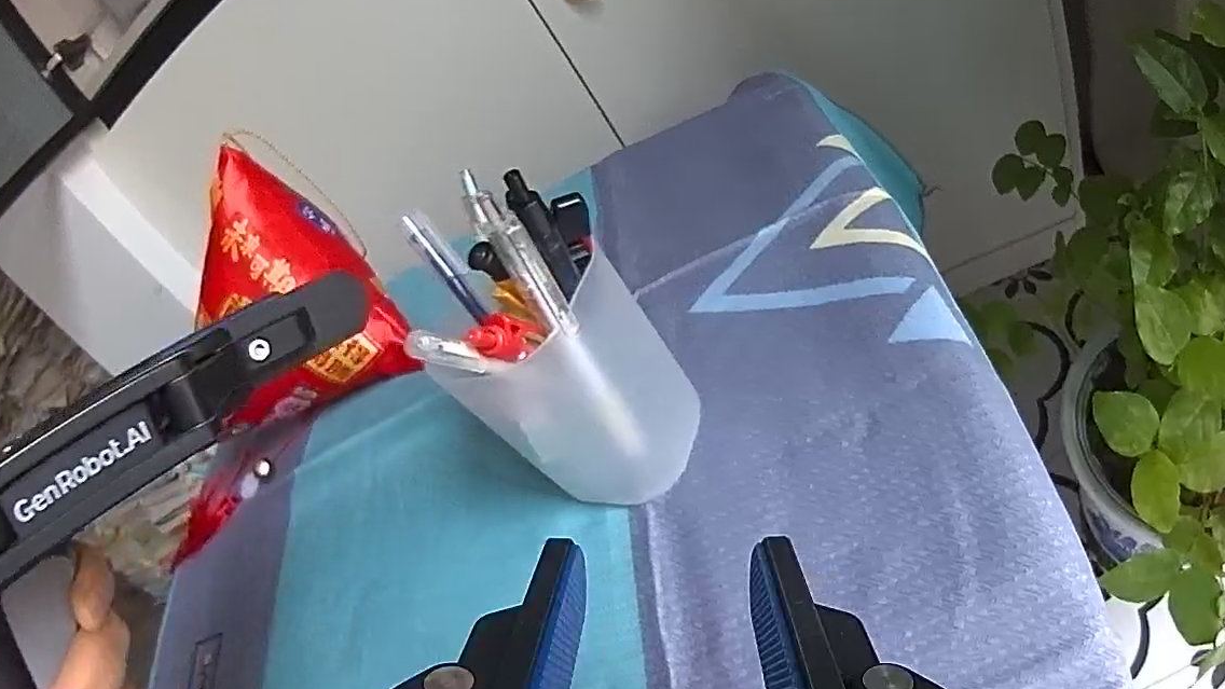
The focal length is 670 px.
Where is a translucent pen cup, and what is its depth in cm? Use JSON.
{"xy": [600, 409], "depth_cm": 22.7}
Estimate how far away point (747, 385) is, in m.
0.280
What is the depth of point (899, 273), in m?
0.275
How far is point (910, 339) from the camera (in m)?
0.252
